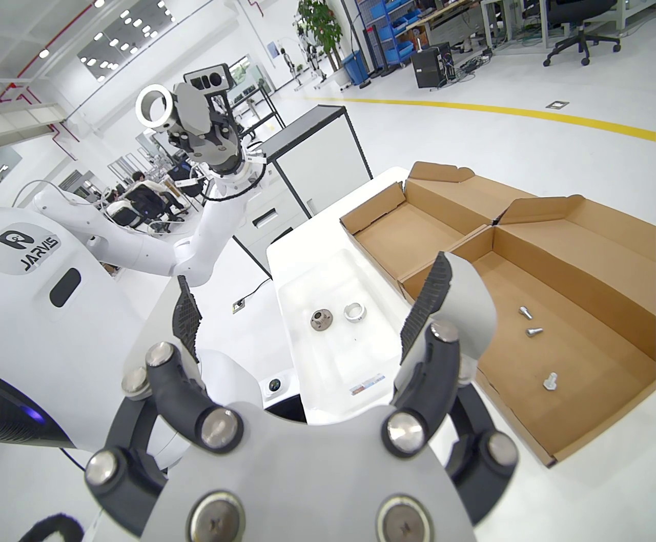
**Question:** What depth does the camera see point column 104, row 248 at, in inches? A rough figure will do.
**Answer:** 18 inches

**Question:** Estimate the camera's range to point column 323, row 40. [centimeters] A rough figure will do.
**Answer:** 360 centimeters

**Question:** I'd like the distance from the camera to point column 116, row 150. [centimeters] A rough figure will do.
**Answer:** 487 centimeters

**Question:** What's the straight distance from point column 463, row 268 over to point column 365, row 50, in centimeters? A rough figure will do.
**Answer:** 543 centimeters

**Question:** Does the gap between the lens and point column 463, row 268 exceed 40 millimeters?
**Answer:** yes

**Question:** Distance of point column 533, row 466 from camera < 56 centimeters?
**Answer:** yes

